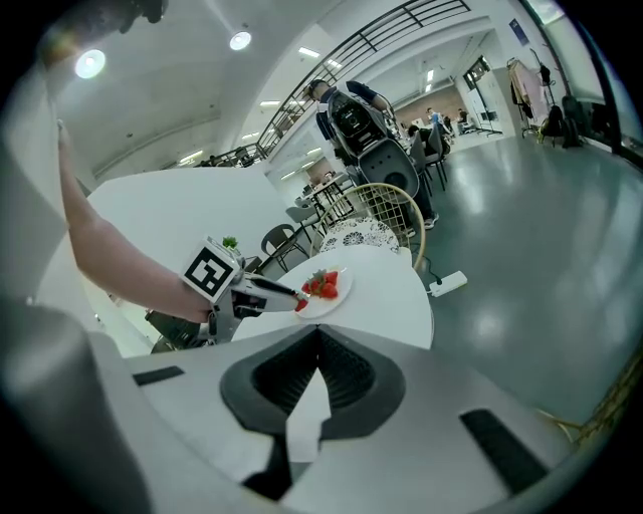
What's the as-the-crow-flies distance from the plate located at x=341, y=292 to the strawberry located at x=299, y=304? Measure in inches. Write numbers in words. three inches
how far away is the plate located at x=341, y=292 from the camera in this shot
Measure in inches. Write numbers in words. eleven inches
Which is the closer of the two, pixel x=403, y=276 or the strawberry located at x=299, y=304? pixel x=403, y=276
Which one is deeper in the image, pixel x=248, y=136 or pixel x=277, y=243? pixel x=248, y=136
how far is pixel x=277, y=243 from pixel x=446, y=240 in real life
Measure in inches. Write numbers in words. eighty-four inches
